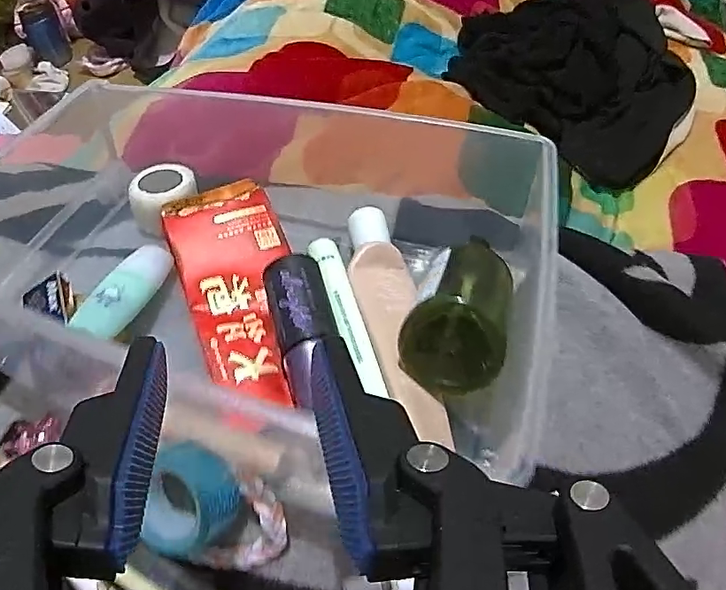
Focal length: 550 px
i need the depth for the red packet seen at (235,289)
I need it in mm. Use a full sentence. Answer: In camera coordinates, the red packet seen at (235,289) has a depth of 246 mm.
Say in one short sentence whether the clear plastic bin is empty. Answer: No, it has several items in it.
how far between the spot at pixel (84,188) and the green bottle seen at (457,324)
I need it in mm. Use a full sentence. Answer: In the real scene, the spot at pixel (84,188) and the green bottle seen at (457,324) are separated by 228 mm, point to point.
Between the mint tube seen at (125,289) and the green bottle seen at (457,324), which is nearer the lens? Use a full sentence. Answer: Comparing the green bottle seen at (457,324) with the mint tube seen at (125,289), the nearer to the camera is the green bottle.
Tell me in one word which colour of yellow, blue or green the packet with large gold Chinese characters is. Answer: Red
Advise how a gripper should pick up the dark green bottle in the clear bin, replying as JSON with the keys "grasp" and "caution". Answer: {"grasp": "close the jaws around the sides of its rounded body", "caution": "grip firmly but gently, since it may be smooth and slippery or breakable"}
